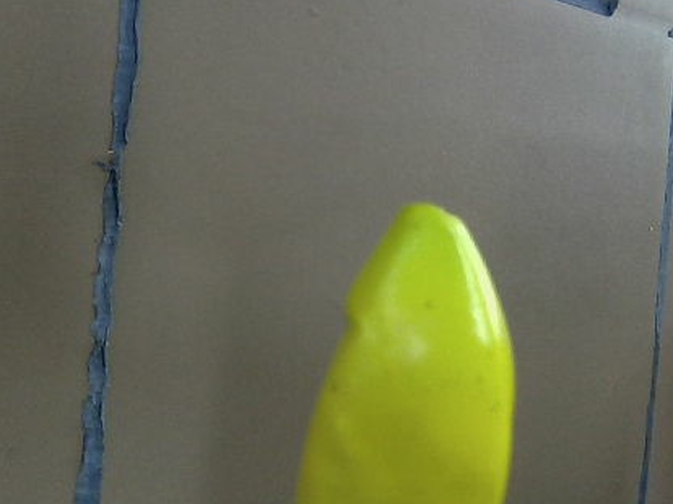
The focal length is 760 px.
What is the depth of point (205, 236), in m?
0.288
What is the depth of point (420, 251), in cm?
13.3
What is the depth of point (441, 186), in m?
0.368
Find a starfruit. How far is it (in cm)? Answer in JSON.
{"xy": [410, 441], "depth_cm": 11.3}
